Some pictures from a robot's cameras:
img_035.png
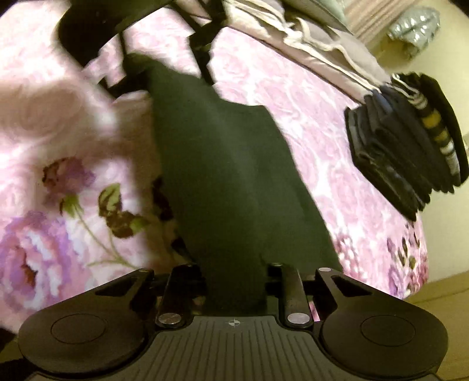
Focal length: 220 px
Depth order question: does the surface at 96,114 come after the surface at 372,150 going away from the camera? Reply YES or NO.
NO
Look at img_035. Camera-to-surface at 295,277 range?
8.3 centimeters
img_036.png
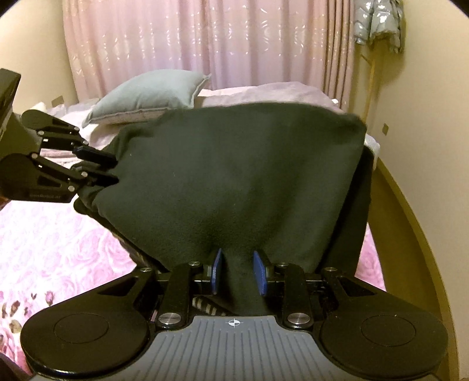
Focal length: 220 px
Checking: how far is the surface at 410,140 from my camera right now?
121.7 centimeters
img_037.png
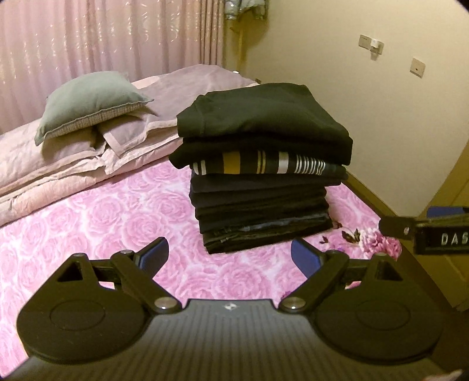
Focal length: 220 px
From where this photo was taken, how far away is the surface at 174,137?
74.0 centimeters
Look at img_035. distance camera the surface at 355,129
47.2 centimeters
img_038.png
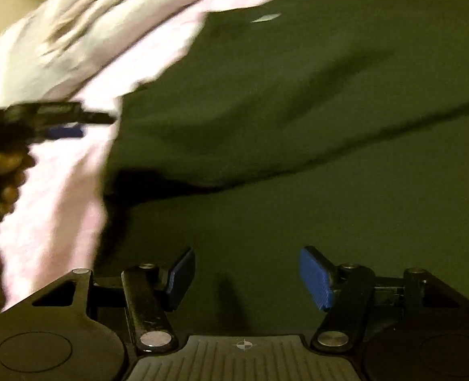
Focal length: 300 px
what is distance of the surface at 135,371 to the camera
4.8 centimeters
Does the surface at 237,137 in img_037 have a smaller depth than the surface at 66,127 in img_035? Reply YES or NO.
NO
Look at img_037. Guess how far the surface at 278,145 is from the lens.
37.0 centimeters
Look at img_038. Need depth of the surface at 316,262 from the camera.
10.6 centimeters
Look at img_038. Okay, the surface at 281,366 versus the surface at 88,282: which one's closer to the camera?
the surface at 281,366
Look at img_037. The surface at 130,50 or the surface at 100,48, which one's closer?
the surface at 100,48
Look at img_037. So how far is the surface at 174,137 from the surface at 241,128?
47.3 centimeters
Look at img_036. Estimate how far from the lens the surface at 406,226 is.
124.7 centimeters
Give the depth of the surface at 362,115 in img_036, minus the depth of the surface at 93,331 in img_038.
181.5 centimeters
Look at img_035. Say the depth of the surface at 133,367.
3.6 centimeters
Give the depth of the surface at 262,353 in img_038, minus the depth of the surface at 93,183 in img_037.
-58.5 centimeters
